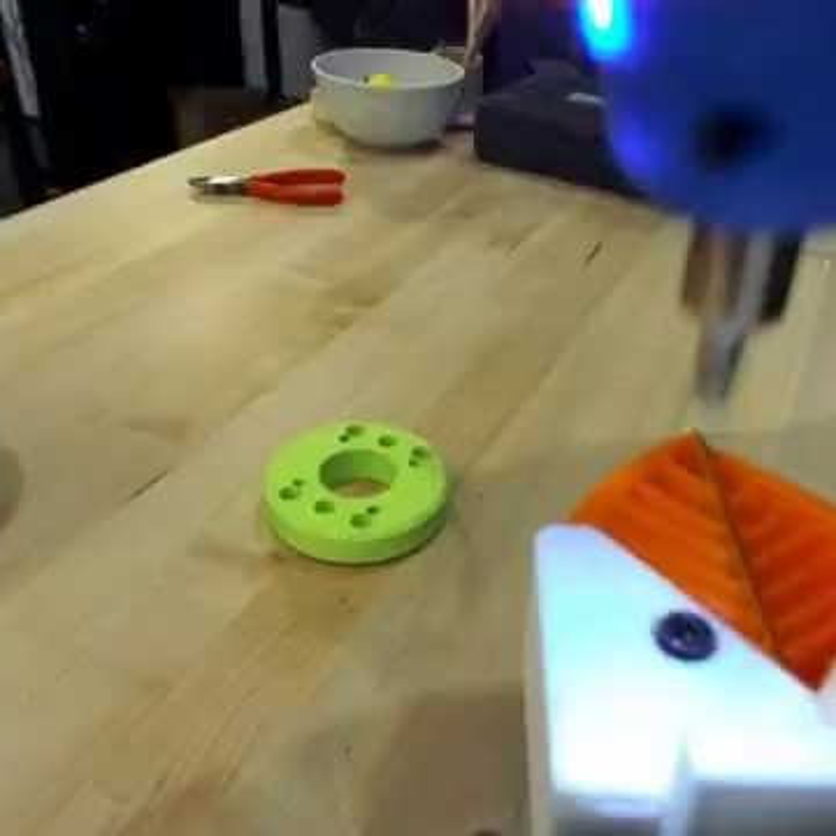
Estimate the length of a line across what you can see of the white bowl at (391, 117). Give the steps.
True size: about 13.6 cm
Opposite edges: (316, 98), (456, 98)
Size in the image = 456 - 316 = 140 px
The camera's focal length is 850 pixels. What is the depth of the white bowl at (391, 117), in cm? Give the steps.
Depth = focal length * true size / size in the image = 850 * 13.6 / 140 = 82.6 cm
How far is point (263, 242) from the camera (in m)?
0.66
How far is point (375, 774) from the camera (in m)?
0.30
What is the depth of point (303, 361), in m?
0.53
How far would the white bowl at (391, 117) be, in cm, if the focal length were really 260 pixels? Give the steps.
Depth = focal length * true size / size in the image = 260 * 13.6 / 140 = 25.3 cm
